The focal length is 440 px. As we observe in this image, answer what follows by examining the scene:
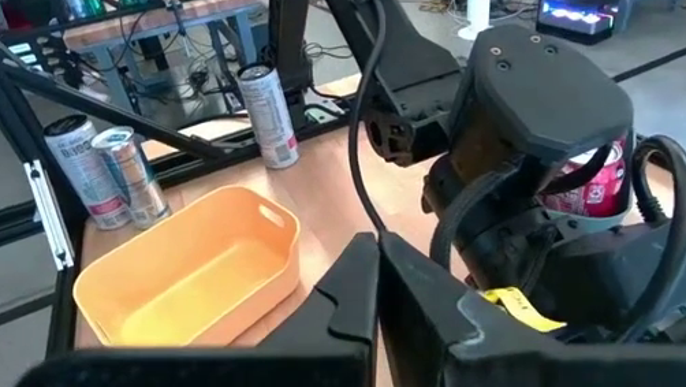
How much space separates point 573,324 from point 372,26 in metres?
0.231

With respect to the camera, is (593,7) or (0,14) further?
(593,7)

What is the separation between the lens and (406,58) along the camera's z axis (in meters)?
0.307

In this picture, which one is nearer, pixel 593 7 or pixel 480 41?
pixel 480 41

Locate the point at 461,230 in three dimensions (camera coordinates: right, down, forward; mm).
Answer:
(66, 21, 253)

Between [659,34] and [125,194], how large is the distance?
349.2cm

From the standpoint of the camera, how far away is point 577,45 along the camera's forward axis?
2.995 metres

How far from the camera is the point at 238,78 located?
2.069ft

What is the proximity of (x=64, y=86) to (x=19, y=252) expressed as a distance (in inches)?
74.34

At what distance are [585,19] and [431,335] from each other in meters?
3.533

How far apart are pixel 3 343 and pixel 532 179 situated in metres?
2.042

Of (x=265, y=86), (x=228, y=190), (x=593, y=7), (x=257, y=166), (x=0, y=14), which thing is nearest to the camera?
(x=228, y=190)

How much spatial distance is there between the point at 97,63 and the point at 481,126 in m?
1.975

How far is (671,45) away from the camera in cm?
275.8

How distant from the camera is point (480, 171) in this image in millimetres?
227

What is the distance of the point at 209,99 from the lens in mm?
2755

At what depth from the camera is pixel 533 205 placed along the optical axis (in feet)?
0.802

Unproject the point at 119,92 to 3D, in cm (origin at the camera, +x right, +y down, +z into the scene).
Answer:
(-94.3, -42.7, 185.4)

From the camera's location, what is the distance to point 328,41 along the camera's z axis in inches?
146.07

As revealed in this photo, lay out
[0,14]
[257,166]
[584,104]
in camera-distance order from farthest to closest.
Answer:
[0,14], [257,166], [584,104]

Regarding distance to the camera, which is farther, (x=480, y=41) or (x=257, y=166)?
(x=257, y=166)

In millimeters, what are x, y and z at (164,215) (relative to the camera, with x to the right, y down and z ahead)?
(-249, 30, 622)

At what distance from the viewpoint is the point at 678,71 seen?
247.9 centimetres
